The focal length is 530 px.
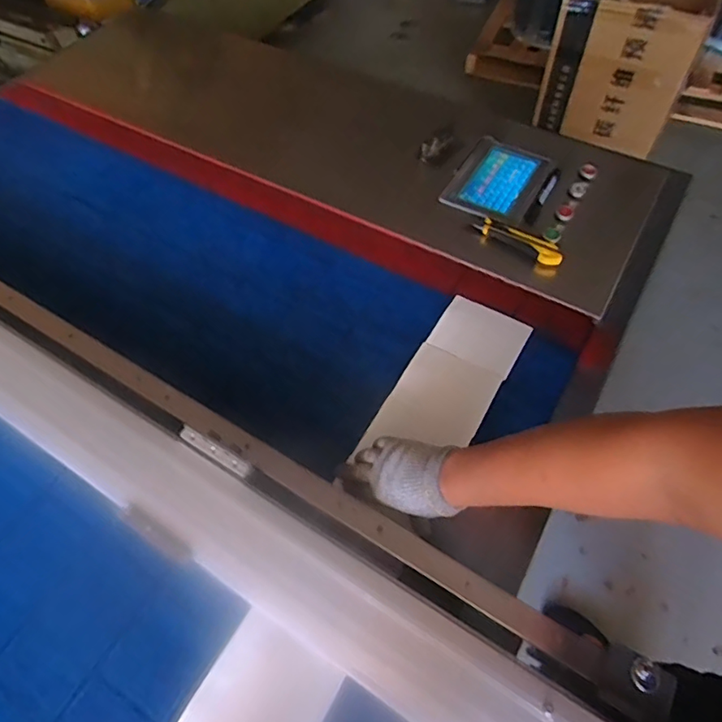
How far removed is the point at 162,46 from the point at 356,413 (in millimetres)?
1905

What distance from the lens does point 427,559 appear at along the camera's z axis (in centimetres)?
53.5

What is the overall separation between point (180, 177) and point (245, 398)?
488 millimetres

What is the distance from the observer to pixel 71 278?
0.85 meters

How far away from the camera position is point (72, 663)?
0.58 metres

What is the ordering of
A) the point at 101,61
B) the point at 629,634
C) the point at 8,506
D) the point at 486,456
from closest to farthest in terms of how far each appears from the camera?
1. the point at 486,456
2. the point at 8,506
3. the point at 629,634
4. the point at 101,61

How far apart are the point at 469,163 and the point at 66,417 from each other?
79.1 cm

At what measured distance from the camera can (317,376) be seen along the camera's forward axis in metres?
0.75

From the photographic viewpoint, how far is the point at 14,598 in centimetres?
62.5

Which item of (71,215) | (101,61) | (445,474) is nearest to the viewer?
(445,474)

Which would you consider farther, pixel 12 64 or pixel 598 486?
pixel 12 64

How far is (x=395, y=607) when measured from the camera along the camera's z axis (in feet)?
1.63

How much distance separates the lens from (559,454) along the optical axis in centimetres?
40.9

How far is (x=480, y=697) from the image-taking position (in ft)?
1.52

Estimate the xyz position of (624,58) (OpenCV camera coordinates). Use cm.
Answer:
(89.3, -102.6, 177.7)

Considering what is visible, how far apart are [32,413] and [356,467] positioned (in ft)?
1.25

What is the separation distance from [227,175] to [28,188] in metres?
0.38

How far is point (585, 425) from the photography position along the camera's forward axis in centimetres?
39.9

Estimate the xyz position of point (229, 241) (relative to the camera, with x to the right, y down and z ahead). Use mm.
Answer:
(-222, -202, 882)

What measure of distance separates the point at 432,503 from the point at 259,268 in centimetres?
48.5

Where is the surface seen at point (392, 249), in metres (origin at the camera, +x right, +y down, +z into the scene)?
(0.052, -0.186, 0.877)

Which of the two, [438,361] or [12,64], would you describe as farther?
[12,64]

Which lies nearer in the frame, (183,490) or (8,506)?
(183,490)
